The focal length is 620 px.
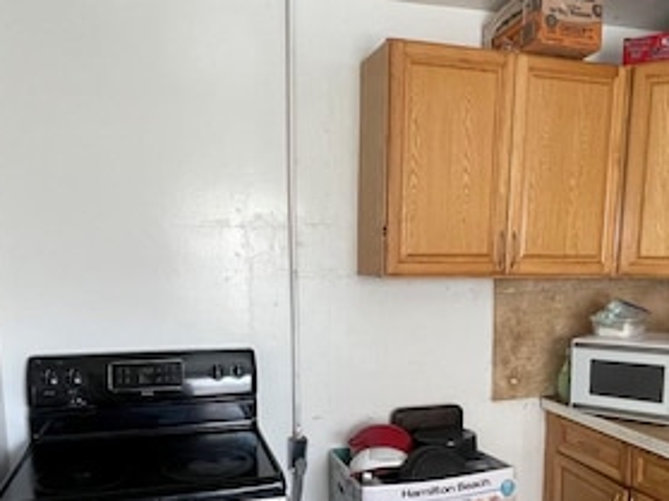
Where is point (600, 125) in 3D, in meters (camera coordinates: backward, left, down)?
(-2.32, -0.96, -0.43)

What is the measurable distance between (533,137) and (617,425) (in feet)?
3.51

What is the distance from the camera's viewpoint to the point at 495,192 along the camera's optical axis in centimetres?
222

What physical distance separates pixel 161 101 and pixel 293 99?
0.45 meters

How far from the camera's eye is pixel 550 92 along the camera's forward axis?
2272 mm

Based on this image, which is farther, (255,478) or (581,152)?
(581,152)

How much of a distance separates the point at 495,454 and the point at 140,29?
81.6 inches

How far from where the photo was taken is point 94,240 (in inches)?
84.6

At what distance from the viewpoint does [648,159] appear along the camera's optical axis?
2.30 meters

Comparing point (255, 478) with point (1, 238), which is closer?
point (255, 478)

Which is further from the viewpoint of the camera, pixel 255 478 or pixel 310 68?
pixel 310 68

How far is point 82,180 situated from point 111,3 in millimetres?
576

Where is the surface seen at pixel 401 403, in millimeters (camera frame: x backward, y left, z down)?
(-2444, -275, 632)

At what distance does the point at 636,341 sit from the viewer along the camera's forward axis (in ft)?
7.52

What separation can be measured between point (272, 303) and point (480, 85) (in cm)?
104

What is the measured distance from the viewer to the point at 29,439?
2.04 metres

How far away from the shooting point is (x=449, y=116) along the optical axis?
7.13ft

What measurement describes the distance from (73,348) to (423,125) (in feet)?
4.57

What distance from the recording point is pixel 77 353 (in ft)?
6.92

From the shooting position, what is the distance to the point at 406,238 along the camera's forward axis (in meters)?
2.12

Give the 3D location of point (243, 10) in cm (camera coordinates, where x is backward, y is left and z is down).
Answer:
(-230, 31, -79)
